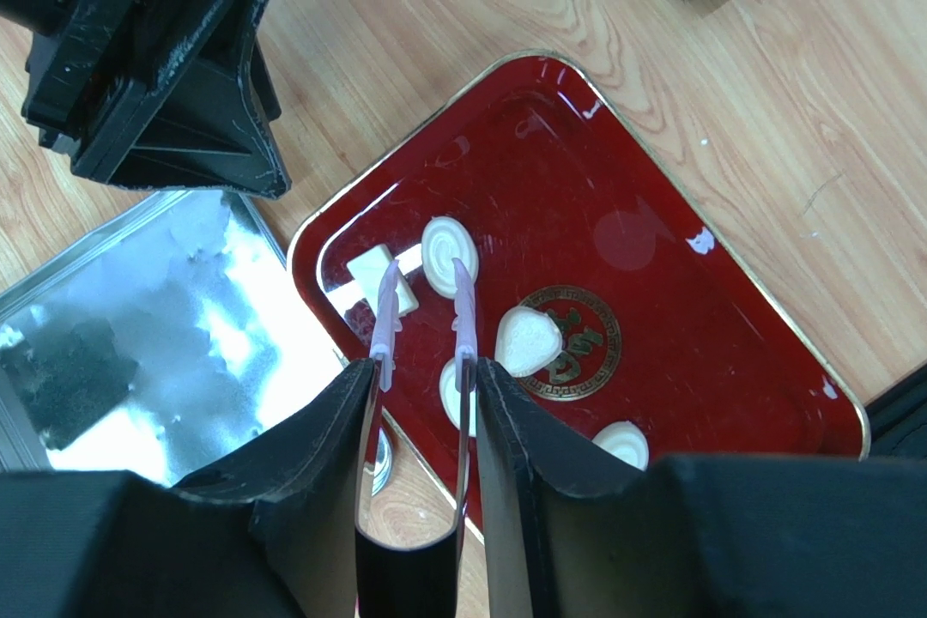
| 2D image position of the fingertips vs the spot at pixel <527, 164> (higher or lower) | lower |
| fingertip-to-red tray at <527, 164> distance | 153 mm |
